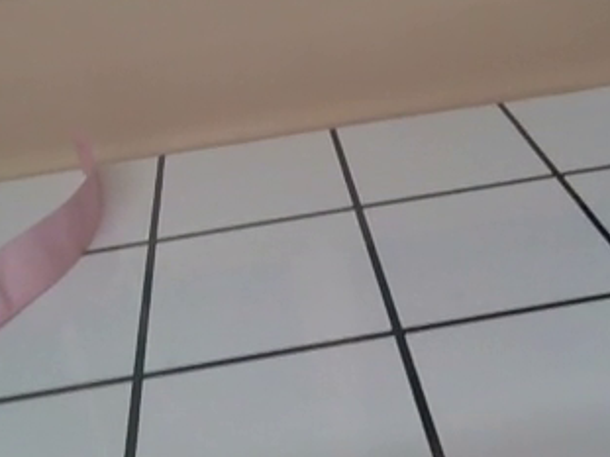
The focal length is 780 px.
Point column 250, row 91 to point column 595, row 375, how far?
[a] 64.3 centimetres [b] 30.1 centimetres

b

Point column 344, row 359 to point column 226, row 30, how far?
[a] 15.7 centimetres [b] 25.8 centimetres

b

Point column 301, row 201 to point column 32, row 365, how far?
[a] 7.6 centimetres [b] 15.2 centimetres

b

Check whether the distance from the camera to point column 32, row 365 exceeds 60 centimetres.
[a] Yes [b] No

b

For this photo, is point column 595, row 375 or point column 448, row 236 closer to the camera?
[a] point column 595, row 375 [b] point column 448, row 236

a

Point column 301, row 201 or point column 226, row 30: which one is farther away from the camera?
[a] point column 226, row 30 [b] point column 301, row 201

a

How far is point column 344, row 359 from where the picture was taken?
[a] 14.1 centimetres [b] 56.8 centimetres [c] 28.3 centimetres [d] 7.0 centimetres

c

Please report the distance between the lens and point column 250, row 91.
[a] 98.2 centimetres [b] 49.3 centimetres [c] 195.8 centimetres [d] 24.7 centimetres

b

